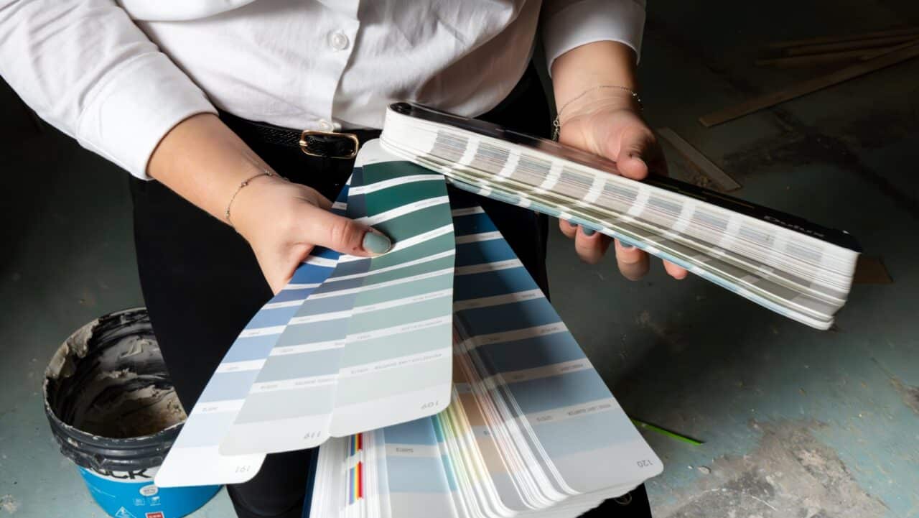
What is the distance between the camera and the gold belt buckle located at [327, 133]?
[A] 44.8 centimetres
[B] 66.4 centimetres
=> B
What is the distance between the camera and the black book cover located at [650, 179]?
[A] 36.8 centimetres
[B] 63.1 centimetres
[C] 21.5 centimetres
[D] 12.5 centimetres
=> B
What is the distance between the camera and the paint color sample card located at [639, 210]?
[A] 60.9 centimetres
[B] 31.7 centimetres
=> A
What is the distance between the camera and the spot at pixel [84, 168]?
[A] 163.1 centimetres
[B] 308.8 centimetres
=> A
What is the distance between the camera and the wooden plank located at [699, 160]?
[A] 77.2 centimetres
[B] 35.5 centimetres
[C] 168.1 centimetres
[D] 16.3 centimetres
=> C
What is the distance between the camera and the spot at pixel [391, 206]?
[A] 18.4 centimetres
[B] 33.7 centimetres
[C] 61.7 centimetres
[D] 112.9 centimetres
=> C
